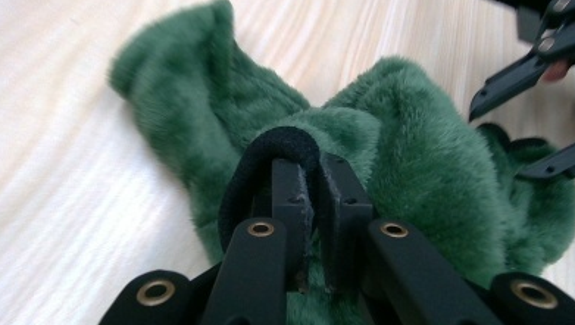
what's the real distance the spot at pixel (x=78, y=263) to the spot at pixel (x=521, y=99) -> 0.303m
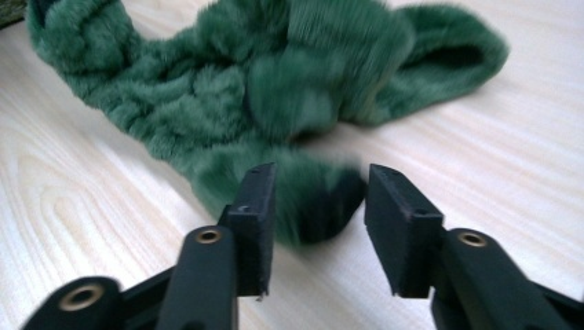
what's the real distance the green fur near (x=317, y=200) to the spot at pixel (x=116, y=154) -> 0.152m
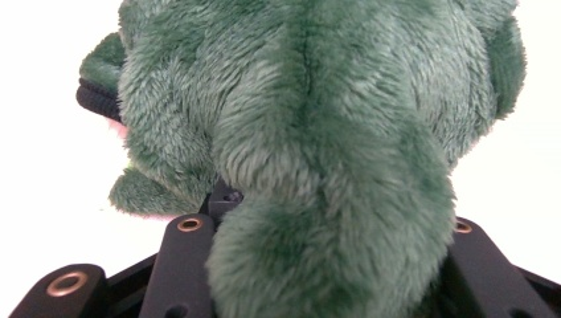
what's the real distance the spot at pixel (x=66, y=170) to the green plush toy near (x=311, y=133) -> 0.110m
